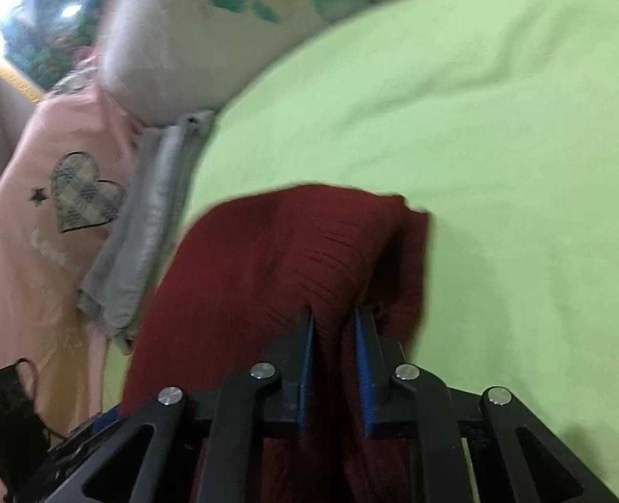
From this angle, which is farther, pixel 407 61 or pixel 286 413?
pixel 407 61

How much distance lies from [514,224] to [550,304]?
2.05 inches

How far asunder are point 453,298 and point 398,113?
0.17m

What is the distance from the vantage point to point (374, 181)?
0.747ft

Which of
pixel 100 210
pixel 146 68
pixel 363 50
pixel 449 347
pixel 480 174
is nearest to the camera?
pixel 449 347

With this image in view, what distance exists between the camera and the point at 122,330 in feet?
1.42

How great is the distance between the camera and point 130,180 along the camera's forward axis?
25.40 inches

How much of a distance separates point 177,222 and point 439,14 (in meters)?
0.51

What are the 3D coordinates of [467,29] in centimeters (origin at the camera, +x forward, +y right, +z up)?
(19.8, 14.8, 21.0)

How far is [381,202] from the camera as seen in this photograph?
151mm

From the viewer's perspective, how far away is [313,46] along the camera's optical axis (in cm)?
37.1

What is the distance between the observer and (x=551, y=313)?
108mm

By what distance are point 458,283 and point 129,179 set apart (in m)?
0.76

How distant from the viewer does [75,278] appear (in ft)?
1.72

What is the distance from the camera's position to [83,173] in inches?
21.35

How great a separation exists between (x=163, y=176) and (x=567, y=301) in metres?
0.59

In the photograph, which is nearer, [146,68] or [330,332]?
[330,332]

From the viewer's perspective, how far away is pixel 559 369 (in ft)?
0.31

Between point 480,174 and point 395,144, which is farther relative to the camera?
point 395,144

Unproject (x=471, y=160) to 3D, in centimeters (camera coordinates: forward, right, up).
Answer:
(17.6, 11.0, 6.1)

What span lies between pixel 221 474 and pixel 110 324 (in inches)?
21.03

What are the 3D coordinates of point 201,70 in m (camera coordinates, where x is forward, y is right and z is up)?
(0.465, -0.209, 0.333)

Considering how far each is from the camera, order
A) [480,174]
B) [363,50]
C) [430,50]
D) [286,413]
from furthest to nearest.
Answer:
[363,50] → [430,50] → [480,174] → [286,413]
